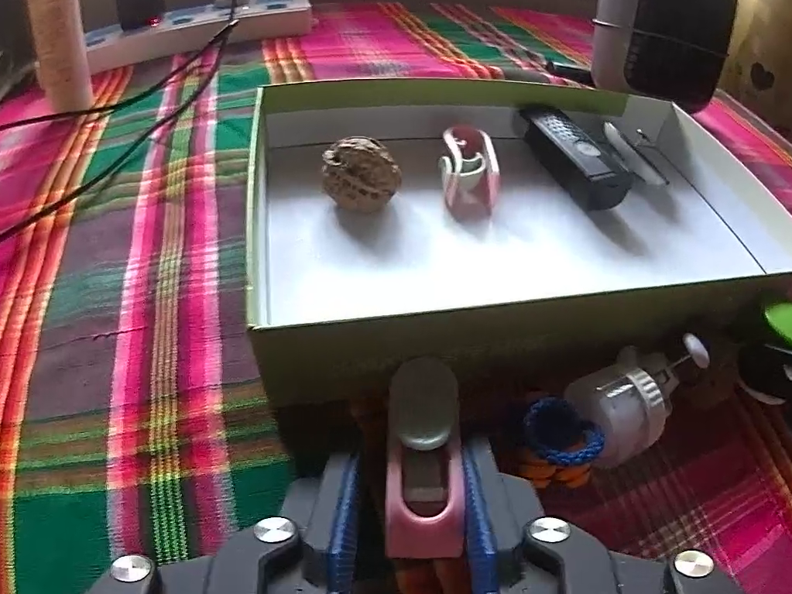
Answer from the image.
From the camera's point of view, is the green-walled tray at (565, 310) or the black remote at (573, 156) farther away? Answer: the black remote
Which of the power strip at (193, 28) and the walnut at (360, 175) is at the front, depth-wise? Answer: the walnut
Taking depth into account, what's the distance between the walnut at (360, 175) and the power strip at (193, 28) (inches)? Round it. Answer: 11 in
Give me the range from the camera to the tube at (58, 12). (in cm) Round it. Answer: 20 cm
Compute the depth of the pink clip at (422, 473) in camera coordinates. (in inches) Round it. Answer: 4 in
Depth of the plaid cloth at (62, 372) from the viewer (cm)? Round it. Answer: 13 cm
